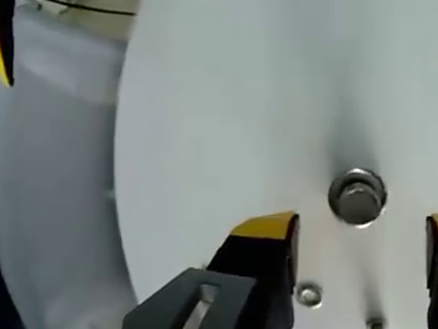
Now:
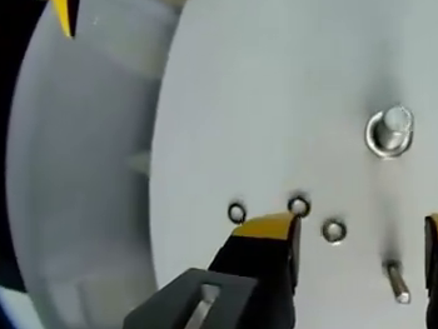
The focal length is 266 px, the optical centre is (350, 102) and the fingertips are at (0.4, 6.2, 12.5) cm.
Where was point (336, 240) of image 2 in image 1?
[313, 304]
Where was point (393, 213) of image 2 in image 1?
[373, 271]
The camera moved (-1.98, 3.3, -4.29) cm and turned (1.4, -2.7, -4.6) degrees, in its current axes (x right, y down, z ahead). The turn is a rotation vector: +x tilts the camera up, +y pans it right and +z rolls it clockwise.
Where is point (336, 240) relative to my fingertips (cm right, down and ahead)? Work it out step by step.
Same point in image 1: (313, 304)
Lens distortion: too large to triangulate
Depth by eye: about 18.6 cm
Right of the camera: about -1.1 cm
Down from the camera: about 10.6 cm
From the fingertips = (right, down, depth) - fingertips = (-1.1, 10.6, 18.6) - (0.4, 6.2, 12.5) = (-1.5, 4.4, 6.1) cm
Between the fingers? no
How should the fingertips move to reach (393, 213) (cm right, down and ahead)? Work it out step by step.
Same point in image 1: (373, 271)
Lens distortion: too large to triangulate
Depth by eye: about 19.1 cm
Right of the camera: about 3.3 cm
Down from the camera: about 8.5 cm
From the fingertips = (right, down, depth) - fingertips = (3.3, 8.5, 19.1) - (0.4, 6.2, 12.5) = (2.9, 2.3, 6.6) cm
Between the fingers? no
